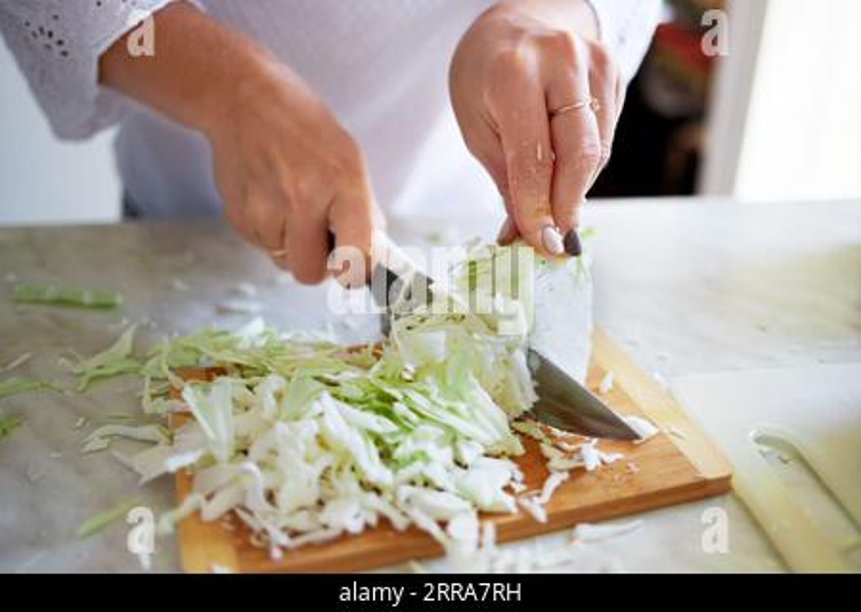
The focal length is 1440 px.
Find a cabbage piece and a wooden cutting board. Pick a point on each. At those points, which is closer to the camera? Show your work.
Cabbage piece: at (110, 362), depth: about 91.5 cm
Wooden cutting board: at (571, 502), depth: about 77.7 cm
Compare the depths: 77.7 < 91.5
Answer: wooden cutting board
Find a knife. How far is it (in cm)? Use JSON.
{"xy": [546, 373], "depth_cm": 83.0}
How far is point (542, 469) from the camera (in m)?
0.804
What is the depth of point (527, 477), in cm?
79.9
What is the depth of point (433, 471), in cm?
77.4
